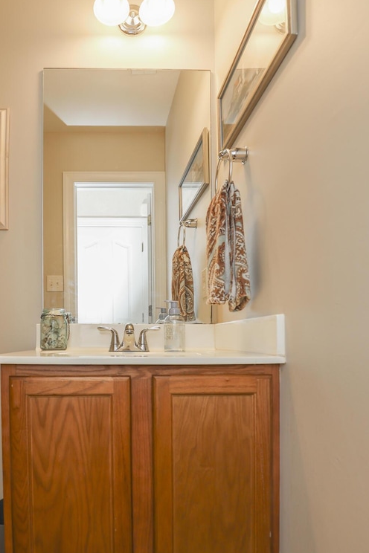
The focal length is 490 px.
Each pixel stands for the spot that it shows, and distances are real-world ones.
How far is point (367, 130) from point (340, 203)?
0.15 m

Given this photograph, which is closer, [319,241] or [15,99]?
[319,241]

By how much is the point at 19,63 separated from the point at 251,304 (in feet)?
4.68

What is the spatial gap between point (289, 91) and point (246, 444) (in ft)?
2.92

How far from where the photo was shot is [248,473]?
1276mm

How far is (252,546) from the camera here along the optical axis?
126 cm

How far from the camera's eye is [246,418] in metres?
1.29

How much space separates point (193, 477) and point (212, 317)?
2.77 feet

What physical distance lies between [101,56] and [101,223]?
2.35 feet

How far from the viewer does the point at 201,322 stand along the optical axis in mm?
2024

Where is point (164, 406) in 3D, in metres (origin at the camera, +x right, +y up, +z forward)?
(-0.05, -0.34, 1.28)

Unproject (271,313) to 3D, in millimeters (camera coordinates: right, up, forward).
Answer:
(241, -103, 1375)

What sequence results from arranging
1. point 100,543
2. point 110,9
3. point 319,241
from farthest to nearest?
point 110,9 > point 100,543 > point 319,241

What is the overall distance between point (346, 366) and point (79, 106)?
162cm

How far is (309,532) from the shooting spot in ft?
3.52

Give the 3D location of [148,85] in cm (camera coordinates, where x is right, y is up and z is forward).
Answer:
(-15, 79, 210)

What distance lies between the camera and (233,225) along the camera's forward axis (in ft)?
5.00

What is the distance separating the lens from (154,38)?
2128 millimetres

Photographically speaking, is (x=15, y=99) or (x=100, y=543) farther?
(x=15, y=99)

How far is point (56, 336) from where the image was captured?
182 centimetres

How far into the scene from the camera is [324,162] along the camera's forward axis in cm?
101

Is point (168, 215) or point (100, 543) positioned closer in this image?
point (100, 543)

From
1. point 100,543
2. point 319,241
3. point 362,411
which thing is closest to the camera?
point 362,411
